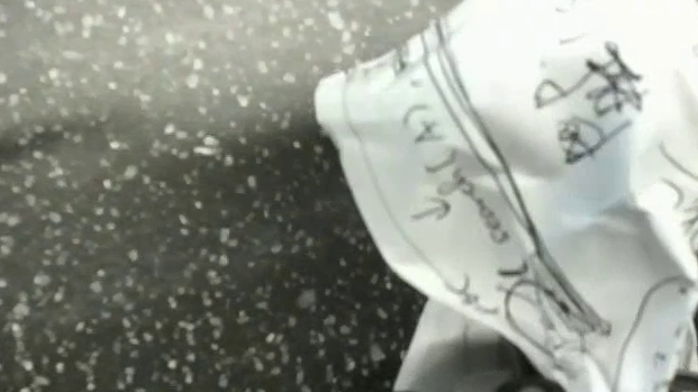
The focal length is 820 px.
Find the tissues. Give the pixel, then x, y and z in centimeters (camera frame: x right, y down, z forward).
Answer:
[579, 114], at (3.5, -1.3, 12.5)

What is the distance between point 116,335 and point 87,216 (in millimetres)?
27

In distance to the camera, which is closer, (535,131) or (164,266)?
(535,131)

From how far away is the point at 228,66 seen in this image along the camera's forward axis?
17.4cm

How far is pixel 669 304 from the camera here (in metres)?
0.12

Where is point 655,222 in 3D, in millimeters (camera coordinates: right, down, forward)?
(46, 4, 122)

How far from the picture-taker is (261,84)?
6.85 inches

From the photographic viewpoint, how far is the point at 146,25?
173 millimetres

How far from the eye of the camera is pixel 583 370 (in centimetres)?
12.5

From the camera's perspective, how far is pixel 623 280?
12.5cm

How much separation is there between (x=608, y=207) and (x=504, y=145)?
0.063 ft

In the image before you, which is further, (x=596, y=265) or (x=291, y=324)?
(x=291, y=324)

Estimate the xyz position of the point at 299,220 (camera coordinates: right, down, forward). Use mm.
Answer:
(-10, 5, 178)

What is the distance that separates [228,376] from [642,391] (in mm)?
95

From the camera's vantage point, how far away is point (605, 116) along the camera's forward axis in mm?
124

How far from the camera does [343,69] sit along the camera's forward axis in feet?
0.57

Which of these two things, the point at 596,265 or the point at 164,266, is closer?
the point at 596,265

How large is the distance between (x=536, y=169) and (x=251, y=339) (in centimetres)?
8.2
